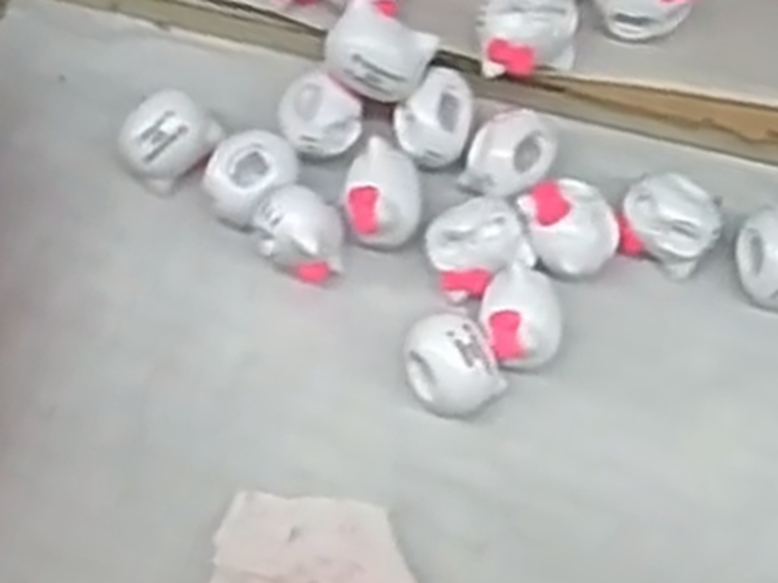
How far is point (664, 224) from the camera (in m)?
0.33
